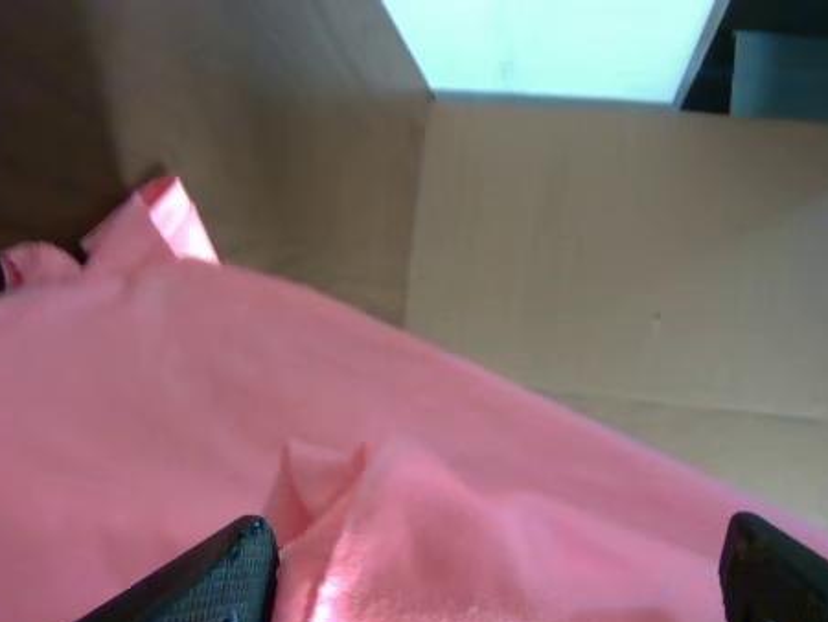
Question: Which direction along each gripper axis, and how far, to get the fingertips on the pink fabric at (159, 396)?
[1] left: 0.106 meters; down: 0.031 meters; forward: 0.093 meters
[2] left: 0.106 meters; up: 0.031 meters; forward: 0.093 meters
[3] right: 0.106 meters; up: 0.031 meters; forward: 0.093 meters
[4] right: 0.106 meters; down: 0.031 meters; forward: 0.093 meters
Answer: 1

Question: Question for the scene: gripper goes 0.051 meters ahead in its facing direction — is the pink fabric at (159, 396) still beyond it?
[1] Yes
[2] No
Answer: 1

